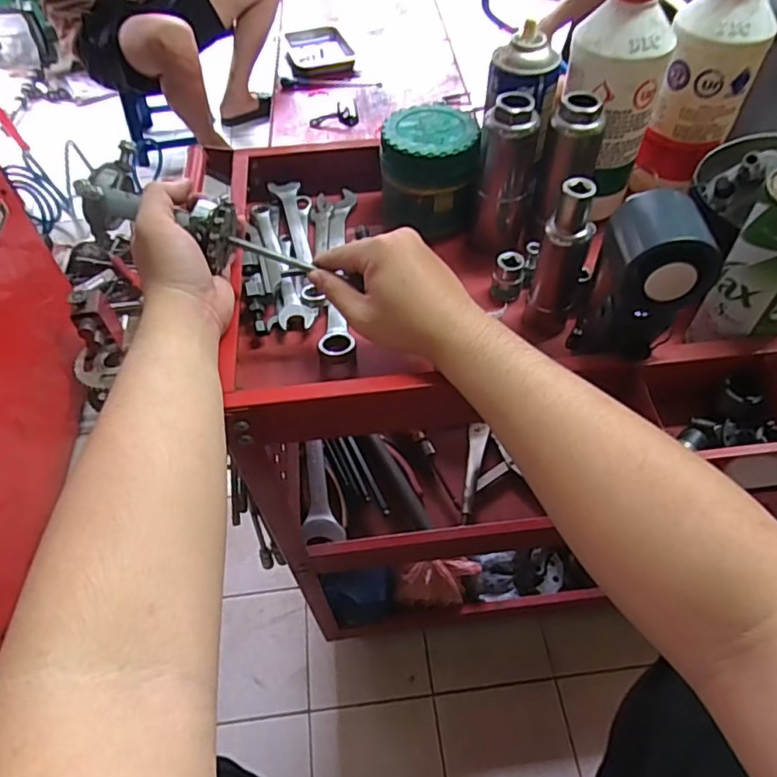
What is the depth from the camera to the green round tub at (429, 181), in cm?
60.4
